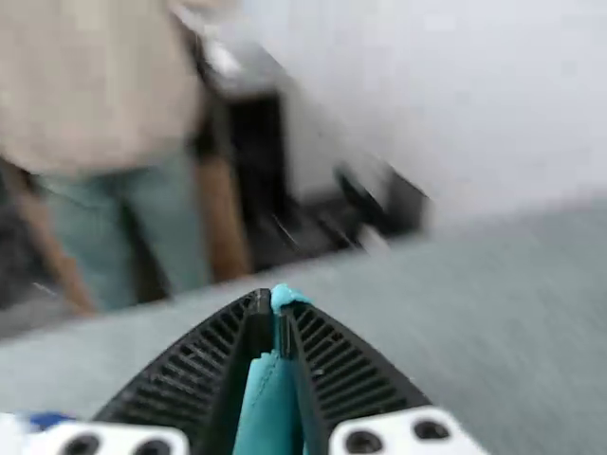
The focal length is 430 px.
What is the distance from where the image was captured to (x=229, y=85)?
5.194ft

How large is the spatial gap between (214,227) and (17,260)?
3.562 ft

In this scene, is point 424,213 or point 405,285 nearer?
point 405,285

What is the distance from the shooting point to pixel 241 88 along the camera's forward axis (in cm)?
159.3

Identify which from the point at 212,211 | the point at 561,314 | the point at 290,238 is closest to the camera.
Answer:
the point at 561,314

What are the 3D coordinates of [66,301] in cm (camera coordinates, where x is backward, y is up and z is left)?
(-163.9, -29.6, 85.3)

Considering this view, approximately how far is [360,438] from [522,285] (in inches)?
20.91

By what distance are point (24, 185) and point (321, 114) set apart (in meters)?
1.091

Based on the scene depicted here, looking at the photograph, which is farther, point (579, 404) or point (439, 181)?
point (439, 181)

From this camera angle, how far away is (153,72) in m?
0.875

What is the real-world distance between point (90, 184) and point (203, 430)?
100.6 cm

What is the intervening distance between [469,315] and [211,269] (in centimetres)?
105.7

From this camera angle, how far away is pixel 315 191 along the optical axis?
2016mm

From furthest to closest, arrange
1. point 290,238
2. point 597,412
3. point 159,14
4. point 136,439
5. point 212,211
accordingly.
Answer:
point 290,238 > point 212,211 > point 159,14 > point 597,412 > point 136,439

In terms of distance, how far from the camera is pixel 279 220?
6.379ft

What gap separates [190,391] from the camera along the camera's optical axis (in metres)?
0.088

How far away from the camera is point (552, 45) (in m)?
0.774

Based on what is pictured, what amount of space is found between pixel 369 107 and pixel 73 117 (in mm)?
906

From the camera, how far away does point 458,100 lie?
1.040 meters

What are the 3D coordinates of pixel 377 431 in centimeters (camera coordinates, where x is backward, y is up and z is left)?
(-7.4, -3.5, -1.5)

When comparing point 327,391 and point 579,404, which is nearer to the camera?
point 327,391

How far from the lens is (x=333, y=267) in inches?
23.18

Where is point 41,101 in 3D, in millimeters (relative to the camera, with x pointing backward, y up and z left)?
(-810, 228, 470)
